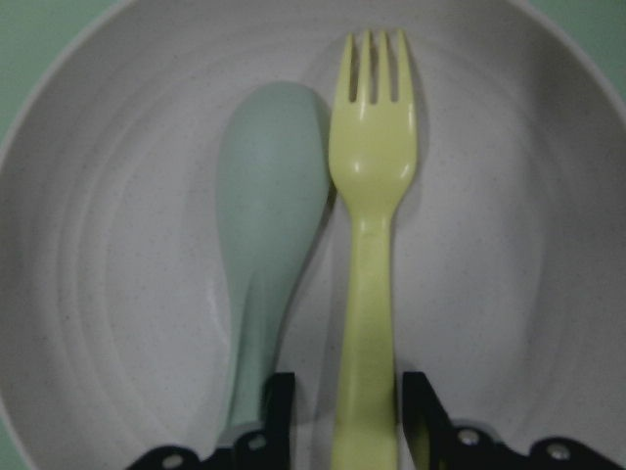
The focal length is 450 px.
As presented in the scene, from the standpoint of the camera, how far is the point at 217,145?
15.1 centimetres

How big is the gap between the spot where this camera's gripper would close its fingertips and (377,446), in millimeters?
18

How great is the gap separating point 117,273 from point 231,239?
4.3cm

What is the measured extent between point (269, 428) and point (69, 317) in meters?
0.080

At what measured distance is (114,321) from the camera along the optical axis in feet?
0.511

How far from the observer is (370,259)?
0.485 feet

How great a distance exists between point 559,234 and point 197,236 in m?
0.118

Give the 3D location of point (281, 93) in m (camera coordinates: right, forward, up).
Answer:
(-0.010, 0.144, 0.045)

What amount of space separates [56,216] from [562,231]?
16.1 centimetres

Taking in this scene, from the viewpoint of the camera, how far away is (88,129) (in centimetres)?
14.3

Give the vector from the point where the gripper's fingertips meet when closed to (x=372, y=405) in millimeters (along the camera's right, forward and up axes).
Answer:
(7, -11, 2)

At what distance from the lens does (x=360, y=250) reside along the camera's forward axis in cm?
14.8

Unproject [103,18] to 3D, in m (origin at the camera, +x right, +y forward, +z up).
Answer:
(-0.059, 0.127, 0.061)

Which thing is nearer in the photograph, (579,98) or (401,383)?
(579,98)

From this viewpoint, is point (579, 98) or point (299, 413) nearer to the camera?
point (579, 98)

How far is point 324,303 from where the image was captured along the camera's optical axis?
154mm

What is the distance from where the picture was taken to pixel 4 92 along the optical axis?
0.158 meters

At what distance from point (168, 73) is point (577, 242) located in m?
0.139

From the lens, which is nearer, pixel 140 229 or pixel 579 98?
pixel 579 98

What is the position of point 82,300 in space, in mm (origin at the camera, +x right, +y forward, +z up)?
(-78, 153, -21)

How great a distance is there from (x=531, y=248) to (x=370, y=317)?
0.057 meters

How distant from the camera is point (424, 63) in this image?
14.6 cm

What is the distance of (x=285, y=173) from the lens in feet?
0.458

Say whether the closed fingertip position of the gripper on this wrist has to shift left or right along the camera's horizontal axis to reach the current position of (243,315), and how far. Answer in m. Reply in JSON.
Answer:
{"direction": "left", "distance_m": 0.036}
